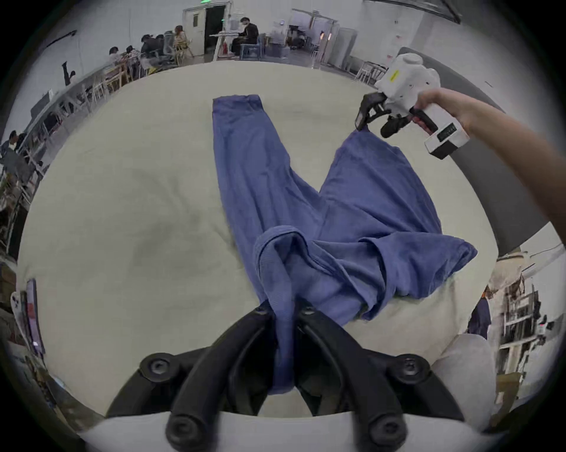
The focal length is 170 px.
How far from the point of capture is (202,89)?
382 millimetres

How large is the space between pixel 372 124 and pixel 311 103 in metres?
0.21

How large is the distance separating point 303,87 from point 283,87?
0.299 ft

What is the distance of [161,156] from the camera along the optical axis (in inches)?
9.14

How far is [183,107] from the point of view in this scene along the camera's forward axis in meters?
0.31

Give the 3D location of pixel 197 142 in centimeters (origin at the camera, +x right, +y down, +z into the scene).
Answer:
(-16.1, -15.8, 26.2)

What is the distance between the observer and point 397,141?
405 mm

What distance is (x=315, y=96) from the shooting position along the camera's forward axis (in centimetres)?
45.1

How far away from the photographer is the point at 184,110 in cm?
30.5

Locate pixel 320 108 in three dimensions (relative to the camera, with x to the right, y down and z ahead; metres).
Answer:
(0.107, -0.344, 0.401)

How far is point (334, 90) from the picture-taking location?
54.9 centimetres

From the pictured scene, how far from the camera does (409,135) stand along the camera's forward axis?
485 mm

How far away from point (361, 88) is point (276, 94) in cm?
77.7

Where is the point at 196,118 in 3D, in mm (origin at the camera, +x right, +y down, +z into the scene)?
(-194, -243, 292)

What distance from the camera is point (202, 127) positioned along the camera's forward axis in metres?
0.28
